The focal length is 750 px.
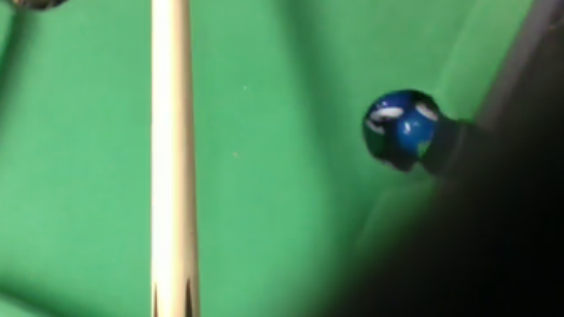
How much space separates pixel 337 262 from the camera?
0.344 meters

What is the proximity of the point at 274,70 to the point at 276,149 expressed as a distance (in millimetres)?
35

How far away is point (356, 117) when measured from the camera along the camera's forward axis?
1.088 feet

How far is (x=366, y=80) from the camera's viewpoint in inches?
12.92

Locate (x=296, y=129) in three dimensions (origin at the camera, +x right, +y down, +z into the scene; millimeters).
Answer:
(6, -13, 333)

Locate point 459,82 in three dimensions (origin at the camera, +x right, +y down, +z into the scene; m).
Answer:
(0.070, -0.030, 0.311)

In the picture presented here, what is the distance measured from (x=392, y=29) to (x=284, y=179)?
0.259 ft

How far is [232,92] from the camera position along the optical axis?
330 mm

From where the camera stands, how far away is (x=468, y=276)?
342mm

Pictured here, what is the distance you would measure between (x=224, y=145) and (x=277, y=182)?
2.9cm

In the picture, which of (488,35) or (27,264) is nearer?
(488,35)

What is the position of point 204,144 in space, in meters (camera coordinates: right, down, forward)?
(-0.035, -0.006, 0.335)

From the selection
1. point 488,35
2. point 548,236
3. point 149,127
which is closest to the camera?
point 488,35

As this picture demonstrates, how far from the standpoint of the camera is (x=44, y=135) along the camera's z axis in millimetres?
335

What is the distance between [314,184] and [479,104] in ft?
0.250

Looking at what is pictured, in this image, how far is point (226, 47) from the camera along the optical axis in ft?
1.070

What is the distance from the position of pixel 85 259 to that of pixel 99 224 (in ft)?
0.062

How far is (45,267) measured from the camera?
1.144ft

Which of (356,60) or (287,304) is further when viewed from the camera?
(287,304)

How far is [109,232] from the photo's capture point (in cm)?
34.5

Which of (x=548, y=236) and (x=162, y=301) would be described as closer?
(x=162, y=301)

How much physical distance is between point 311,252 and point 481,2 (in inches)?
5.00

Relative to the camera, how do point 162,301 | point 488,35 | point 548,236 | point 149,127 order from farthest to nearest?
point 548,236 > point 149,127 > point 488,35 > point 162,301
